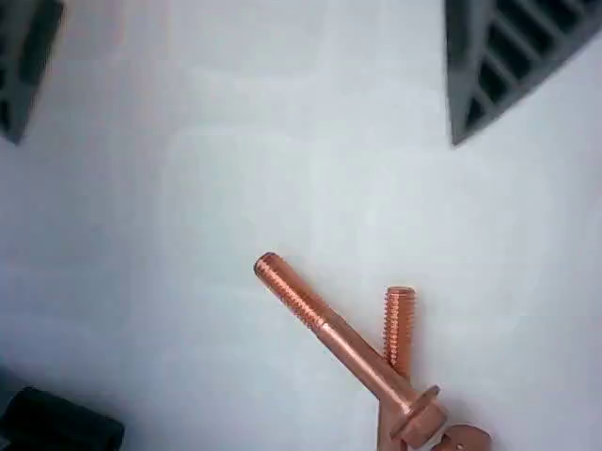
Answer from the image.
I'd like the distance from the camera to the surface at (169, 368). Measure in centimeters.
About 20.9 cm.
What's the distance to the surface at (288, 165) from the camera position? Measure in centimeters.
Maybe 19.9 cm.
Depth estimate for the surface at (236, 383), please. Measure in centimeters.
About 20.8 cm.
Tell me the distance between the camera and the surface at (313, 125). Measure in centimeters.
Looks like 19.9 cm.
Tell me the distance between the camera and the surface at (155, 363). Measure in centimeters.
Approximately 20.9 cm.
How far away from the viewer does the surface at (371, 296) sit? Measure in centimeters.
20.6 cm from the camera.
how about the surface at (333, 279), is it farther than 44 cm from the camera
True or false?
false
